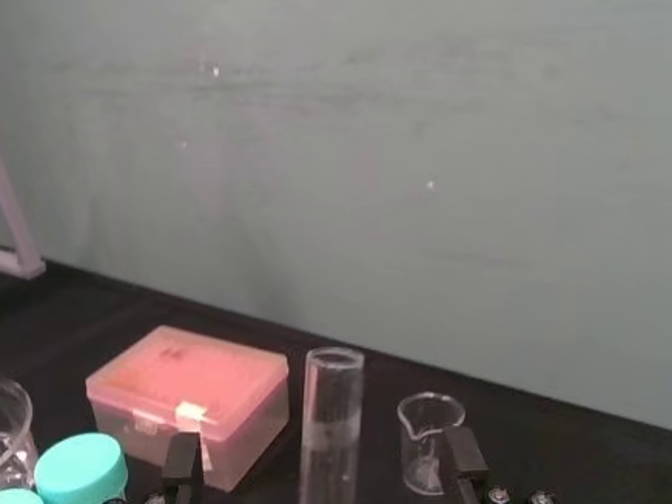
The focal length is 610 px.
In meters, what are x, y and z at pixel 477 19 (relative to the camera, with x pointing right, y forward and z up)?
(0.150, 0.655, 0.250)

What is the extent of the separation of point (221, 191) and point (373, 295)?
287mm

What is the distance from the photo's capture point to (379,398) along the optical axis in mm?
471

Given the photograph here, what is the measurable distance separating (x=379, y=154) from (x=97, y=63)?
1.703 ft

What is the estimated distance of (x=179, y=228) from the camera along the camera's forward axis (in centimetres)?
101.5

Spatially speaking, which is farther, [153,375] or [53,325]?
[53,325]

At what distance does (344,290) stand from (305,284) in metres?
0.067

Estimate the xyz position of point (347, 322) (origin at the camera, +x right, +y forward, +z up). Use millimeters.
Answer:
(16, 912, -105)

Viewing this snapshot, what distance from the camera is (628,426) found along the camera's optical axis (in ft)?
1.409

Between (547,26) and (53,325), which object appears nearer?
(53,325)

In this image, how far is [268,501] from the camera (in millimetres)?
379

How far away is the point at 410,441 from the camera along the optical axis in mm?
367

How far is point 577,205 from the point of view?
2.227 feet

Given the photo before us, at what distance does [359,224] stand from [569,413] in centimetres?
43.6

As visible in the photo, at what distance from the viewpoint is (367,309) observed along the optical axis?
88.1 centimetres

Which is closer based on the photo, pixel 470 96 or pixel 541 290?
pixel 470 96

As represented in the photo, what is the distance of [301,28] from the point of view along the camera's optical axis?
0.759m
